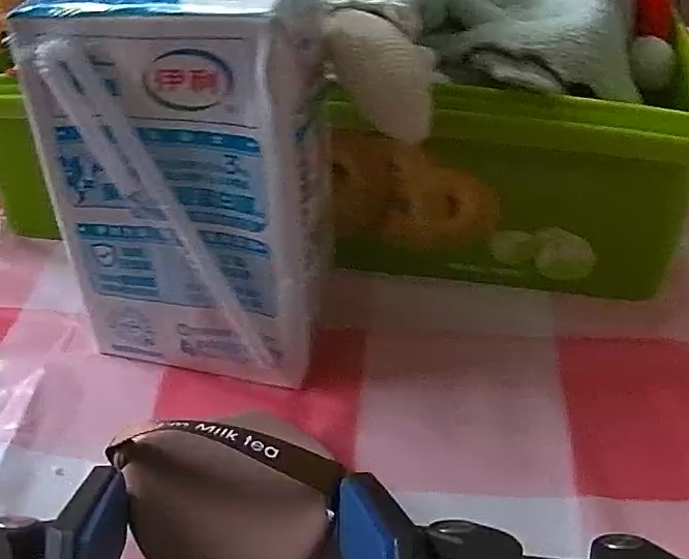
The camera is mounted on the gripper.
Give the depth of pixel x=113, y=42 relative to the camera. Reply in plain English. -> Pixel x=113, y=42 sits 5.9 inches from the camera.
how far apart the round puff near x=234, y=538 and pixel x=260, y=370
Reply in plain English. -> A string stretched from the round puff near x=234, y=538 to pixel x=260, y=370 would measure 2.9 inches.
Can you tell how far the round puff near x=234, y=538 is from the camera? Reply in plain English. -> Along the camera's viewing axis, the round puff near x=234, y=538 is 5.3 inches out.
Which is closer to the camera if you compare pixel x=598, y=141 and pixel x=40, y=249? Reply in plain English. -> Depth-wise, of pixel x=598, y=141 and pixel x=40, y=249, the nearer is pixel x=598, y=141.
